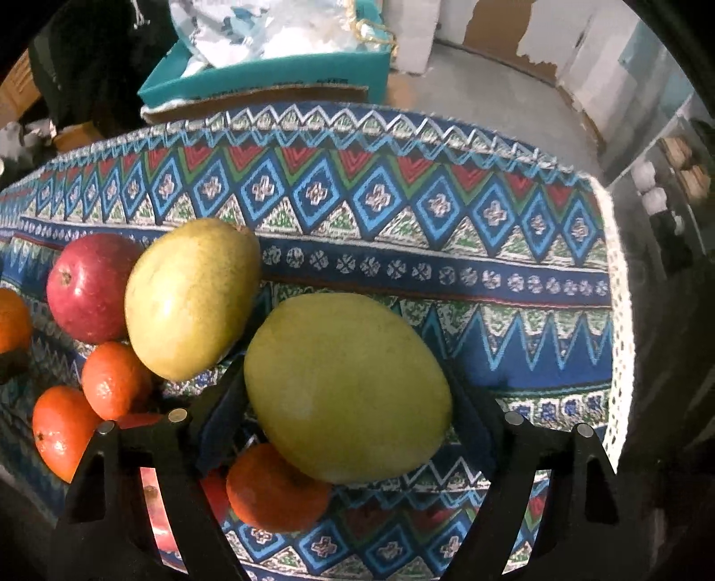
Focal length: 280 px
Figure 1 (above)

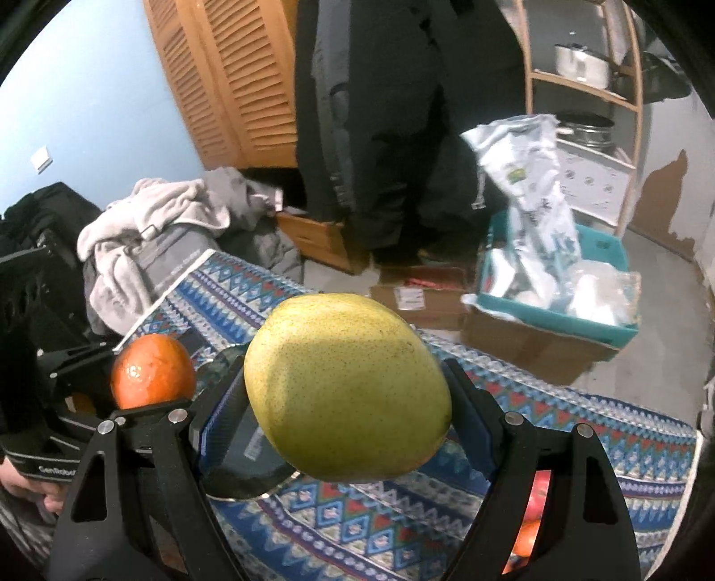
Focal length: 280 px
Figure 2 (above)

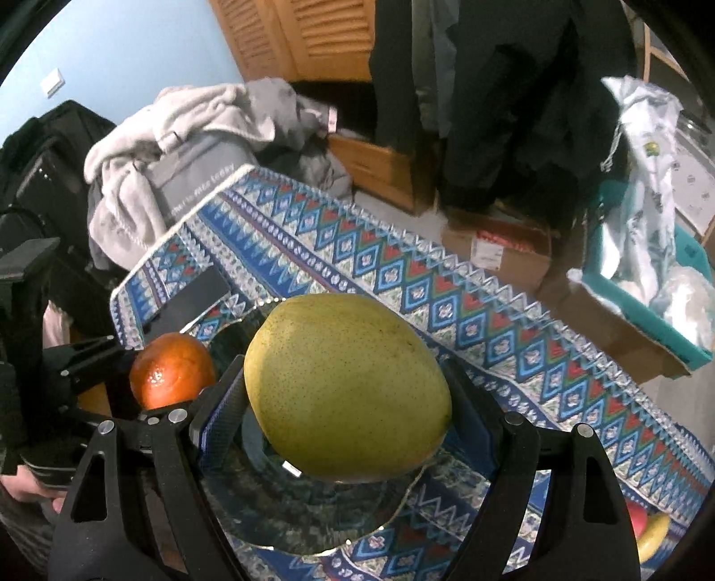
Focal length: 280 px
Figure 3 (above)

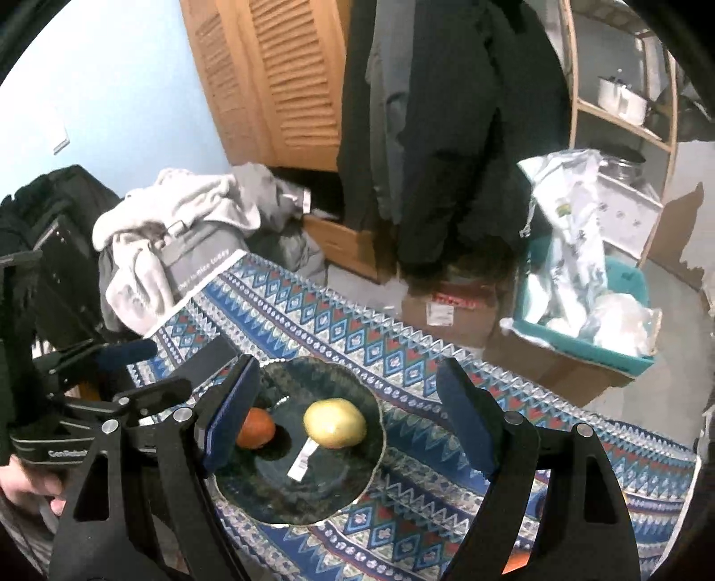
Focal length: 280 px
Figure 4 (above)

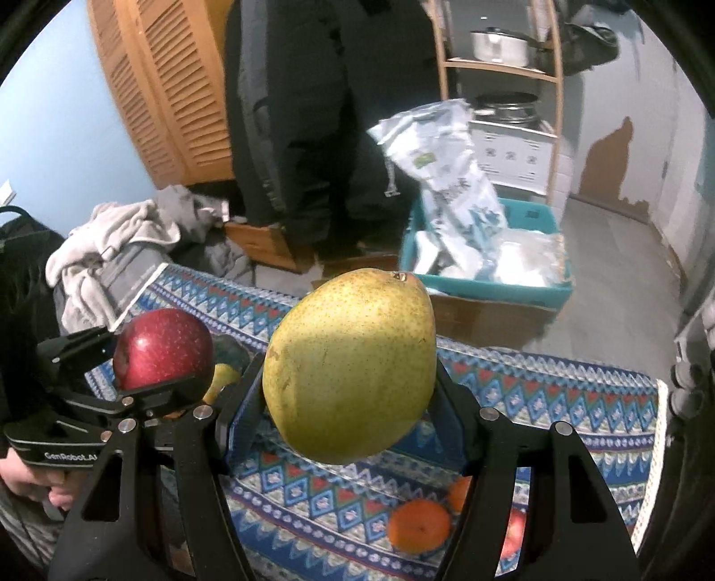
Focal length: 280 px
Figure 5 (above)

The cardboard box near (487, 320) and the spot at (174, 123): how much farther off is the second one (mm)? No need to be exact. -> 178 millimeters
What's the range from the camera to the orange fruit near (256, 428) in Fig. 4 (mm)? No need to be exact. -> 312 millimeters
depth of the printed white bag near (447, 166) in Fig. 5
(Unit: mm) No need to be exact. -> 493 millimeters
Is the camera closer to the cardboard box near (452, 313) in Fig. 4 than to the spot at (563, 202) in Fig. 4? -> no
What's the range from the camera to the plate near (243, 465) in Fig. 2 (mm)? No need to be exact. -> 302 millimeters
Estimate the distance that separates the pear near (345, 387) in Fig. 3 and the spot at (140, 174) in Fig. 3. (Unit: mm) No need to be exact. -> 526 millimeters
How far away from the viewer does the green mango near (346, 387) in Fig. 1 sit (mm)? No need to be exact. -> 77 millimeters
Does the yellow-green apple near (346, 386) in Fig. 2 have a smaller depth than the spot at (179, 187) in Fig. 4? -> yes
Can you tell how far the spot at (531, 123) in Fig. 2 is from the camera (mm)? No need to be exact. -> 343 millimeters
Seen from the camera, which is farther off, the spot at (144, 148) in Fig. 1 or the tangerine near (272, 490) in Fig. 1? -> the spot at (144, 148) in Fig. 1
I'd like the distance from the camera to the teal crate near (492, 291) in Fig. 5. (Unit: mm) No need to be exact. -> 445 millimeters
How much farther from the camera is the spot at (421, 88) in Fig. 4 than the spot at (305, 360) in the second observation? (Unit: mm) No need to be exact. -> 293 millimeters
